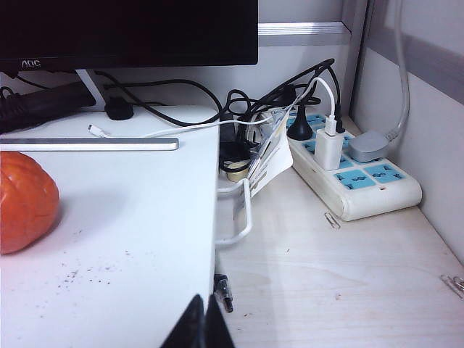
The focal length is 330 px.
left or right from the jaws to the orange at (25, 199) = left
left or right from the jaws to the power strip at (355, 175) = right
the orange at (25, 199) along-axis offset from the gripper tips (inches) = 4.8
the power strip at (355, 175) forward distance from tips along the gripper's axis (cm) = 26.5
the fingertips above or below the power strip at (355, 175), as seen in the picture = below
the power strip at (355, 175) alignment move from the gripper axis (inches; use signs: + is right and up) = [5.6, -4.7]
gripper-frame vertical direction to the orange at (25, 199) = down
